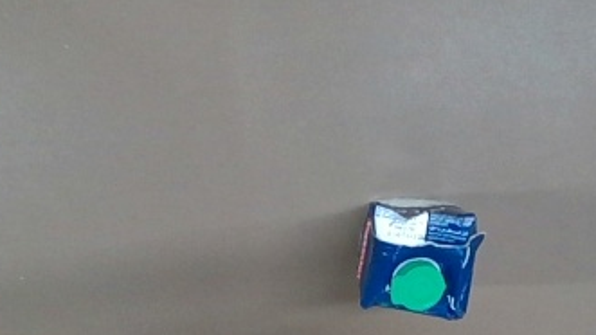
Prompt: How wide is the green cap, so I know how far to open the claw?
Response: Around 3.4 centimetres across.

